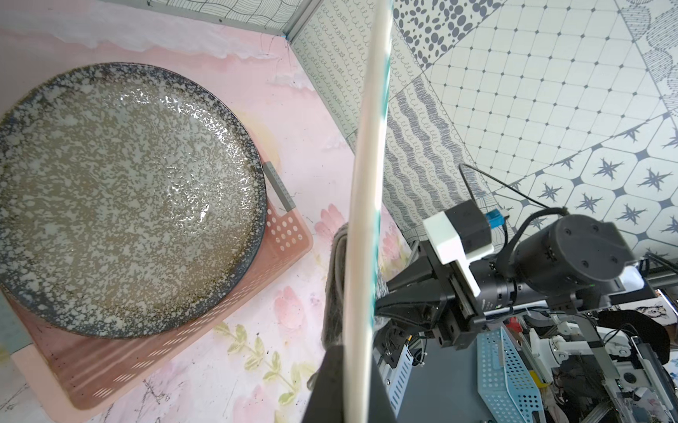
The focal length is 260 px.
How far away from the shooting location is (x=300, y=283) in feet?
1.53

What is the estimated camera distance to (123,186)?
27.8 cm

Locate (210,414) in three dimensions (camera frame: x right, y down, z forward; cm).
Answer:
(-14.8, 22.1, 31.0)

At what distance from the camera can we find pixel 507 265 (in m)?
0.27

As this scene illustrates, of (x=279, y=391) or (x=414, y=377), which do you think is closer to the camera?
(x=279, y=391)

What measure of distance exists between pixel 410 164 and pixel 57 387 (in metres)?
0.76

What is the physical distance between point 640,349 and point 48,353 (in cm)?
95.5

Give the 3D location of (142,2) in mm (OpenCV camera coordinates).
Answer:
(-353, -353, 483)

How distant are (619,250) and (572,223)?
4.0cm

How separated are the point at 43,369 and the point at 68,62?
1.179 feet

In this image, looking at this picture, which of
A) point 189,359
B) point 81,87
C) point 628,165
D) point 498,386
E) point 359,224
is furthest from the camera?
point 498,386

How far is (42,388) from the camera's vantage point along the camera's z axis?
18.6 cm

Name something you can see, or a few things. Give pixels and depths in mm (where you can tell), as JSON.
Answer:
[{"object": "fluffy grey cloth", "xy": [334, 292]}, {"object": "speckled dark-rimmed plate", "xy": [116, 195], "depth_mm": 274}, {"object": "pink perforated basket", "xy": [100, 372], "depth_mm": 263}]

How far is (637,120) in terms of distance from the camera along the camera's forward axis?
0.51 meters

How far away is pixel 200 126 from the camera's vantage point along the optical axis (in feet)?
1.12

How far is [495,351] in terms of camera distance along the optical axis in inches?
29.71

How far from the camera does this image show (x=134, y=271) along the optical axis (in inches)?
11.31
